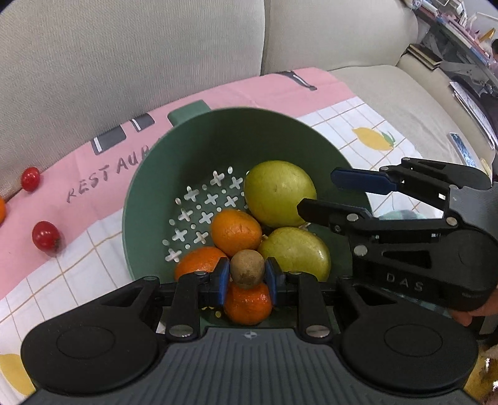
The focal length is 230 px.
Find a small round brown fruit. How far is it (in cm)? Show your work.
Pixel: (247, 269)
Endpoints: (247, 249), (247, 289)
Apparent size = 289 - 249 = 40 px
Physical size: about 2.6 cm
Distance = focal length * physical size / apparent size = 230 * 2.6 / 40 = 14.9 cm
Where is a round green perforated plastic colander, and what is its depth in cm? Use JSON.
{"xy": [193, 146], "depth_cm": 18.3}
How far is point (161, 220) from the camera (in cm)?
18.6
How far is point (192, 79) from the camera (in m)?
0.28
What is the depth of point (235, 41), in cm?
27.7
